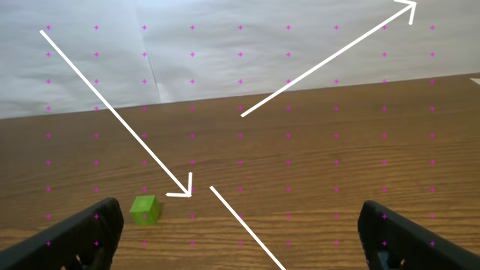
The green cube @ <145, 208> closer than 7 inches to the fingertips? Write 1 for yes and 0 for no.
0
